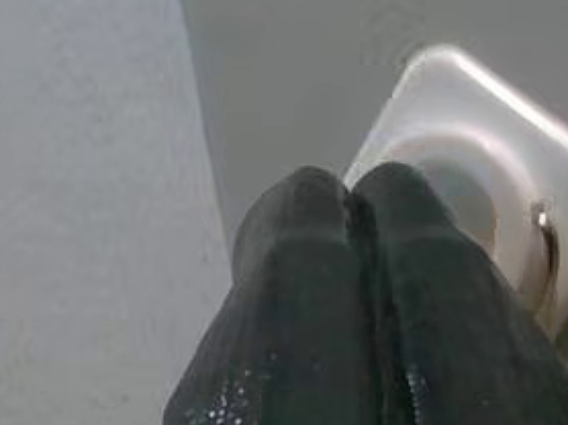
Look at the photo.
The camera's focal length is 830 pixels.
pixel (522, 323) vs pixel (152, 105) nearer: pixel (522, 323)
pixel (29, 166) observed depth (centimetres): 19.7
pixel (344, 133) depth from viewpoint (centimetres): 13.1
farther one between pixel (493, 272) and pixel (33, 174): pixel (33, 174)
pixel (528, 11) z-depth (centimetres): 10.7
